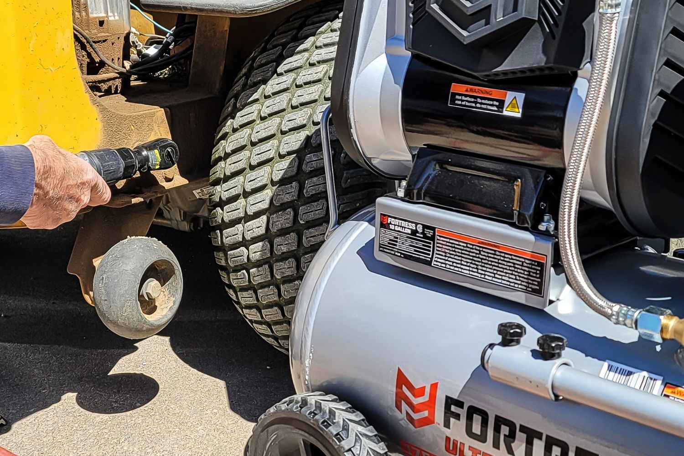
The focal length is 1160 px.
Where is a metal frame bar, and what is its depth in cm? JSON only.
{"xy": [329, 173], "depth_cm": 134.8}
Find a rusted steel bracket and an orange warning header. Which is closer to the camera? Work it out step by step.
Rusted steel bracket: pixel (106, 237), depth ~ 159.4 cm
Orange warning header: pixel (492, 245), depth ~ 113.5 cm
Comparison: 113.5 < 159.4
Closer: orange warning header
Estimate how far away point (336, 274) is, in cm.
124.6
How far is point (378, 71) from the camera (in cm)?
120.8
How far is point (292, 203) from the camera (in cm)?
147.2
